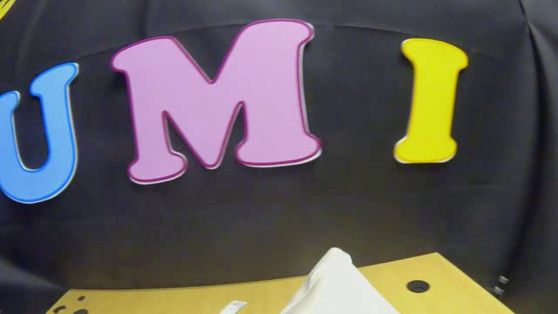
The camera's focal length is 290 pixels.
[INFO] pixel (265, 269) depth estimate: 61.0 centimetres.
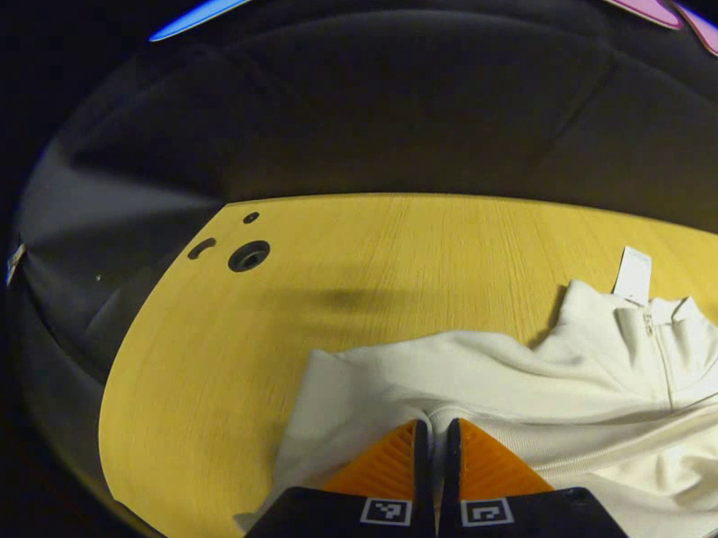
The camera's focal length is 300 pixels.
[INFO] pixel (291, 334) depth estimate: 23.3 centimetres.
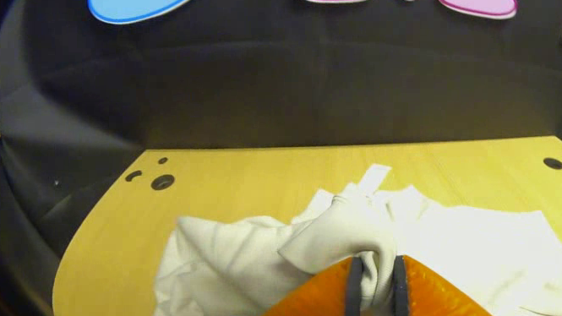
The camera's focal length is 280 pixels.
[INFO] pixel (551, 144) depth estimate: 41.1 centimetres.
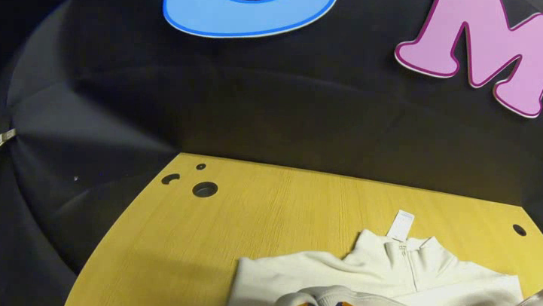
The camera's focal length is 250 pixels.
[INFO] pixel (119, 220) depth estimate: 40.2 centimetres.
